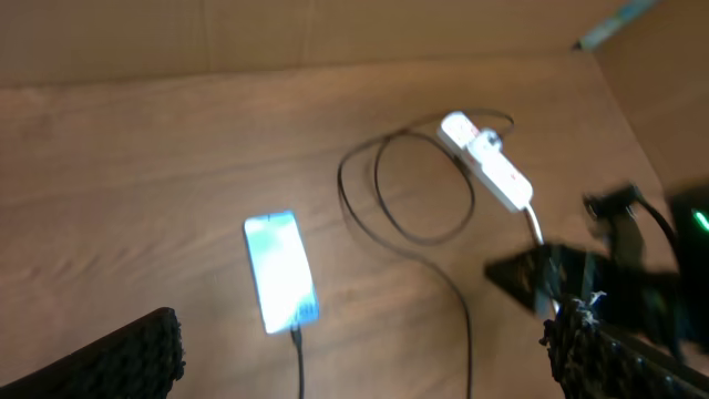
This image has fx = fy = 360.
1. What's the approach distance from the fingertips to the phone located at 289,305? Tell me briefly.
307 mm more.
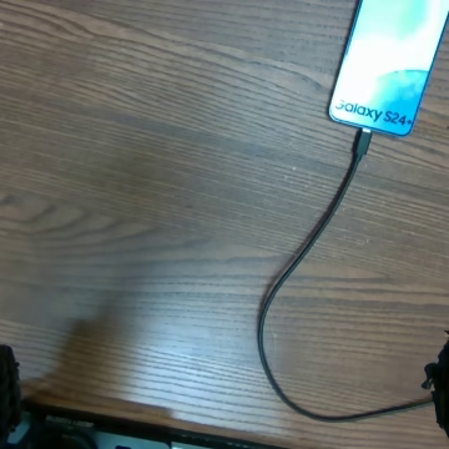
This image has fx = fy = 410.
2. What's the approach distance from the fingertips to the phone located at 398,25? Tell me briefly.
300 mm more.
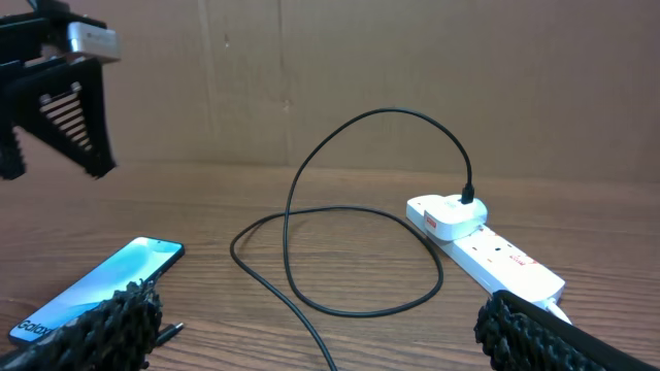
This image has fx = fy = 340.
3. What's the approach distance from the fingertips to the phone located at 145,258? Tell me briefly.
245 mm more.
